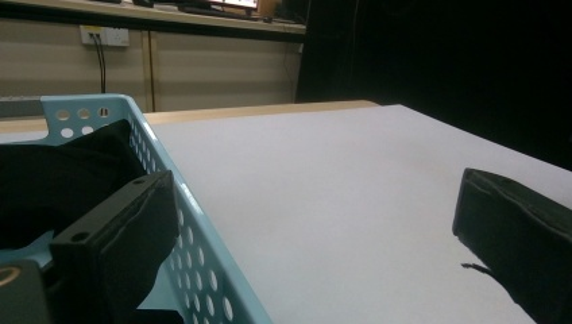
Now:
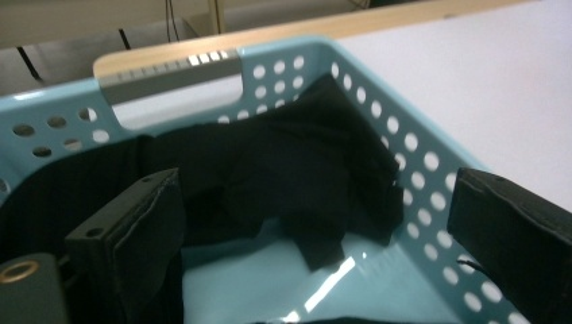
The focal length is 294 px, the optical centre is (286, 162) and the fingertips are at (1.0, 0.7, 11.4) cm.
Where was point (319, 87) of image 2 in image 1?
[108, 126]
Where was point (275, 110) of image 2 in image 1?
[70, 142]
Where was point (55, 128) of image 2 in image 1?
out of view
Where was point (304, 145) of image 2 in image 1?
[76, 164]
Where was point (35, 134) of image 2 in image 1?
out of view
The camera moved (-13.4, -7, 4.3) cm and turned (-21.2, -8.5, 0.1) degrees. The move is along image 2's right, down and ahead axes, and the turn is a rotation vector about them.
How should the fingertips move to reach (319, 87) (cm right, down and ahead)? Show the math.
Match in image 1: (108, 126)
Lens distortion: small
With the camera's turn undone = (108, 126) rotated by (21.2, 8.5, -0.1) degrees = (146, 13)
Shift in x = 146 - 319 = -173 px
Pixels from centre = 146 - 286 = -140 px
Depth = (focal length · move right - pixels from centre · move ahead) / shift = (294 · (-13.4) - (-140) · 4.3) / (-173) = (-3939.6 - (-602)) / (-173) = -3337.6 / (-173) = 19.3 cm
Right of the camera = (x - centre x) · depth / focal length = (319 - 286) · 19.3 / 294 = 2.2 cm
Down from the camera = (y - centre y) · depth / focal length = (87 - 162) · 19.3 / 294 = -4.9 cm
From the fingertips = (right, down, depth) - fingertips = (2.2, -4.9, 19.3) - (1.0, 0.7, 11.4) = (1.2, -5.6, 7.9) cm
Between the fingers? no
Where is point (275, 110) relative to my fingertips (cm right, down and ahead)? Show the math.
Match in image 1: (70, 142)
Lens distortion: small
With the camera's turn undone = (70, 142) rotated by (21.2, 8.5, -0.1) degrees = (115, 32)
Shift in x = 115 - 275 = -160 px
Pixels from centre = 115 - 286 = -171 px
Depth = (focal length · move right - pixels from centre · move ahead) / shift = (294 · (-13.4) - (-171) · 4.3) / (-160) = (-3939.6 - (-735.3)) / (-160) = -3204.3 / (-160) = 20.0 cm
Right of the camera = (x - centre x) · depth / focal length = (275 - 286) · 20.0 / 294 = -0.7 cm
Down from the camera = (y - centre y) · depth / focal length = (110 - 162) · 20.0 / 294 = -3.5 cm
From the fingertips = (right, down, depth) - fingertips = (-0.7, -3.5, 20.0) - (1.0, 0.7, 11.4) = (-1.7, -4.2, 8.6) cm
Between the fingers? no
